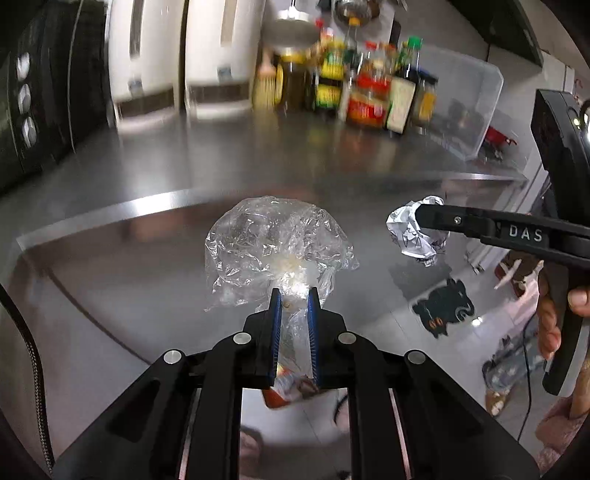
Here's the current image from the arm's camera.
1. depth from camera for the point at 151,77
In centimetres, please.
27.4 centimetres.
2. The point at 417,233 and the point at 266,89: distance, in centimetres?
45.8 centimetres.
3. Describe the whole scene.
A black gripper holds a crumpled piece of clear plastic in front of a shiny metal kitchen counter. Bottles, jars, a clear plastic bin and white appliances sit along the back, with a black appliance at the left. On the right, a second black gripper held by a hand has a crumpled ball of foil at its tip.
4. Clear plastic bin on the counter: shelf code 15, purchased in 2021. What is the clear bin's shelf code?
Shelf code 15.
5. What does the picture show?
Two black grippers in a kitchen hold crumpled clear plastic and a crumpled piece of silver foil near a metal counter.
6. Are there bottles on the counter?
Yes, several bottles stand toward the back of the counter.
